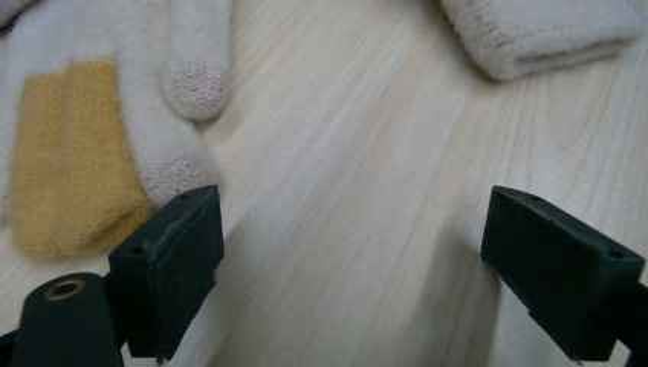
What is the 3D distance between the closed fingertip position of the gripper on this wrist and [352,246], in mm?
15

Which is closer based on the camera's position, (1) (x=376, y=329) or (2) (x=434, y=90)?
(1) (x=376, y=329)

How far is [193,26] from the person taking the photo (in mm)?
121

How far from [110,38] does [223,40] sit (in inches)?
1.60

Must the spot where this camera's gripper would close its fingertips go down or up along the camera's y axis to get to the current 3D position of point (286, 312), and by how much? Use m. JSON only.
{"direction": "down", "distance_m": 0.030}

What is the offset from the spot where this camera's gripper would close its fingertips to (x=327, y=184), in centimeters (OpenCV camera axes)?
(-0.8, -0.7, 0.2)

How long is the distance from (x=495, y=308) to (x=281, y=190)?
0.249ft

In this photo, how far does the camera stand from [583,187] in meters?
0.115

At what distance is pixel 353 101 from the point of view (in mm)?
132

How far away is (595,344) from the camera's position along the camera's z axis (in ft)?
0.205

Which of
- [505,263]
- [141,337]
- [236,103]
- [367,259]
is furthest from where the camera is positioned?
[236,103]

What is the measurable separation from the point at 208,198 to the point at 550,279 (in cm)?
7.8

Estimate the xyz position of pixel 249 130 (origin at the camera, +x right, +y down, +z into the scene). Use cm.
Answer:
(-2.8, -2.0, 12.5)

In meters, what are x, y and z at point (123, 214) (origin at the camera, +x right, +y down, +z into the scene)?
(-0.060, 0.009, 0.098)

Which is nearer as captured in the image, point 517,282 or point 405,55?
point 517,282

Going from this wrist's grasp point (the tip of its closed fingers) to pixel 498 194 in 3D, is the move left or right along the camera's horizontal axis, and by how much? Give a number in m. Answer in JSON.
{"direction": "right", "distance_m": 0.034}

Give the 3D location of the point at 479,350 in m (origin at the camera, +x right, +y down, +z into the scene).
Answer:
(0.044, 0.047, 0.093)

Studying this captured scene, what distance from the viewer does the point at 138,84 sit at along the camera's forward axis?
4.52 inches

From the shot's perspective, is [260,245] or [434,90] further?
[434,90]

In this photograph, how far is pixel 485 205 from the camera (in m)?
0.112

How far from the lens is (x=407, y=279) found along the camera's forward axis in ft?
0.332

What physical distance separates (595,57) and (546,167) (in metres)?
0.066

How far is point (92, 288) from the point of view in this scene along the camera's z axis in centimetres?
5.7

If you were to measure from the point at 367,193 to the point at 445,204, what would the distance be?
0.087ft

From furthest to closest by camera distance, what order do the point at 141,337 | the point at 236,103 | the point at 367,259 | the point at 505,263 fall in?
the point at 236,103 → the point at 367,259 → the point at 505,263 → the point at 141,337

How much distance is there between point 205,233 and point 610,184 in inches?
5.32

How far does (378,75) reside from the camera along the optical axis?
0.138m
